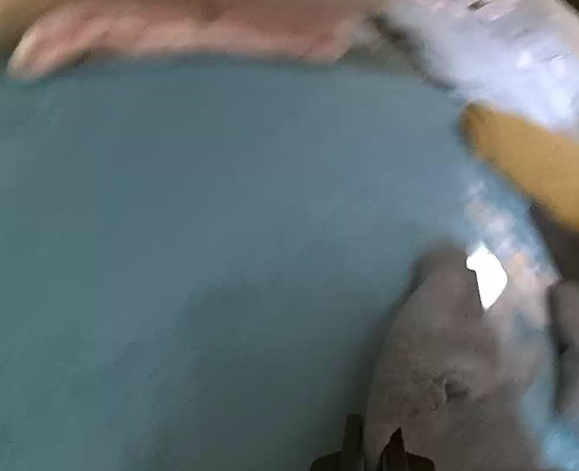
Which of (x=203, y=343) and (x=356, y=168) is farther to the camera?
(x=356, y=168)

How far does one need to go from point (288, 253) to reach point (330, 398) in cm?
7.8

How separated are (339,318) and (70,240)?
135 millimetres

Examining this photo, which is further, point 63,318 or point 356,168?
point 356,168

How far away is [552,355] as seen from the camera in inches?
10.43

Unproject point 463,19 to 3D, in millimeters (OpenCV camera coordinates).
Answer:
(405, -612, 787)

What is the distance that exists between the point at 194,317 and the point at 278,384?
0.045 m

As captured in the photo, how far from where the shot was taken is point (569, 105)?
71.0 centimetres

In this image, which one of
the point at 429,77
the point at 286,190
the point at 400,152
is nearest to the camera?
the point at 286,190

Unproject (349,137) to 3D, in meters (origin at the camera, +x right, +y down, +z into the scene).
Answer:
(0.047, -0.085, 0.304)

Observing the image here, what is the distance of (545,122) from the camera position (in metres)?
0.672

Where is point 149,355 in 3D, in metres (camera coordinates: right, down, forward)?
(-0.055, 0.042, 0.129)

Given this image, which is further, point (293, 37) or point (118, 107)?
point (293, 37)

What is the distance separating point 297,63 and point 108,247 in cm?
27.2

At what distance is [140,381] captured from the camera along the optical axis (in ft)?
0.399

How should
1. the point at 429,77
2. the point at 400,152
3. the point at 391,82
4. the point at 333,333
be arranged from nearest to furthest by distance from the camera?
the point at 333,333 → the point at 400,152 → the point at 391,82 → the point at 429,77

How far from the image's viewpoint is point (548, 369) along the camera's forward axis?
0.248 metres

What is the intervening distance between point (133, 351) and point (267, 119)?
0.614ft

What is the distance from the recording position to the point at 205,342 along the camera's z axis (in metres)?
0.143

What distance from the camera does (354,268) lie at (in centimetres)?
20.9

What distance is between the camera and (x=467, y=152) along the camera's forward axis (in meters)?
0.451

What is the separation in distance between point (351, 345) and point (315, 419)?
0.045 meters

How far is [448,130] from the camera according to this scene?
46.5cm
